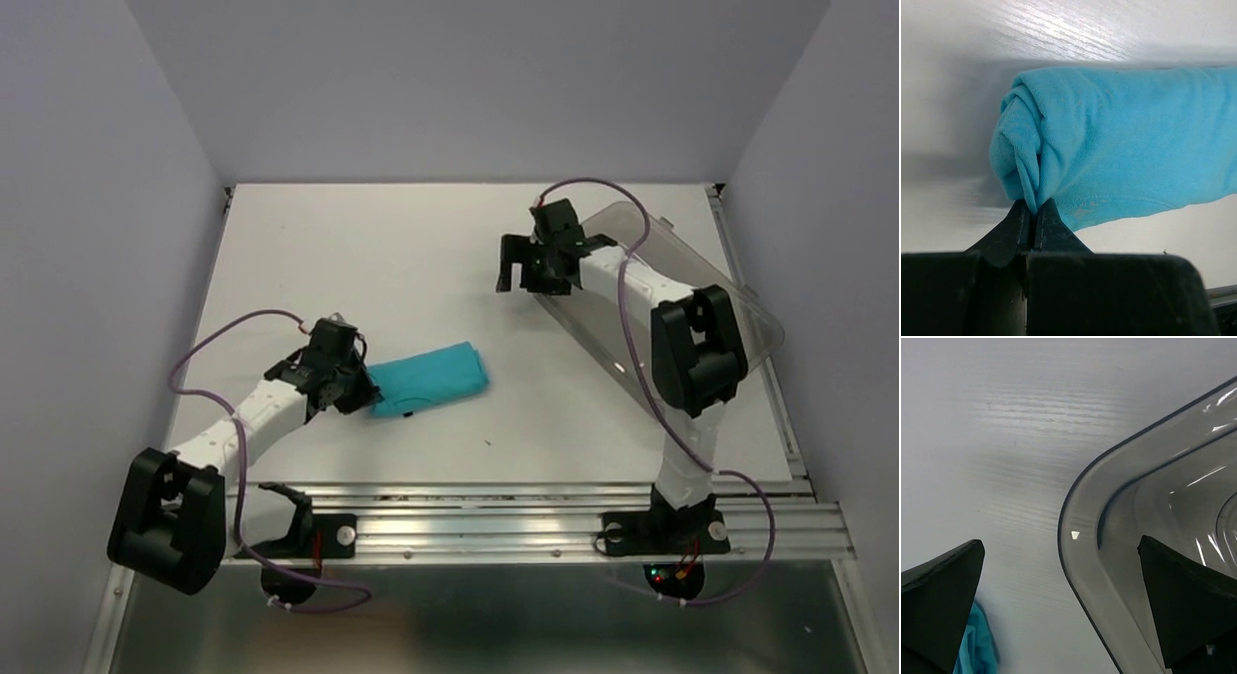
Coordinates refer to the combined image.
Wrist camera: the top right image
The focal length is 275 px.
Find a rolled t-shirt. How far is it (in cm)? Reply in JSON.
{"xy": [1137, 140], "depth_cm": 15.1}
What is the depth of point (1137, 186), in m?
0.168
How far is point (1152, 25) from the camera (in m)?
0.163
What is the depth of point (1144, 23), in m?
0.160
